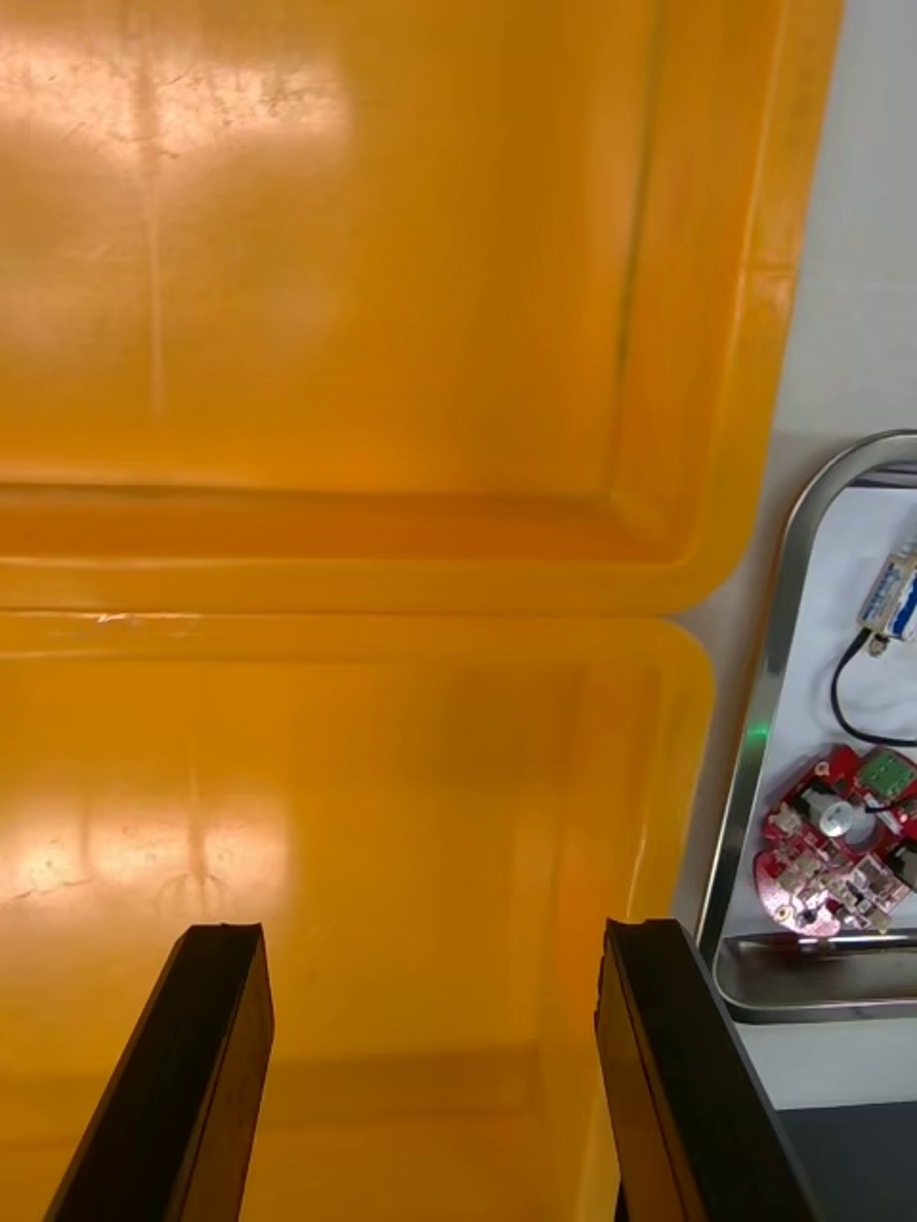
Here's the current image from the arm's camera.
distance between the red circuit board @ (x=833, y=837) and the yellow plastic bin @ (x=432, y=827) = 17.1 centimetres
